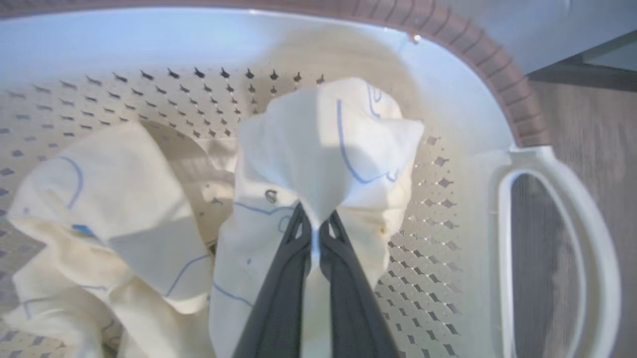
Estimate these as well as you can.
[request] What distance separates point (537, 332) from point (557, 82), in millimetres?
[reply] 349 millimetres
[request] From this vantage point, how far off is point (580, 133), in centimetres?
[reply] 34.3 centimetres
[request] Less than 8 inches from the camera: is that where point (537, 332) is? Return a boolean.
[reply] false
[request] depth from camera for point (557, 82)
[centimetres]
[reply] 33.2 centimetres
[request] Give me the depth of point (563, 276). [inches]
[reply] 12.8 inches
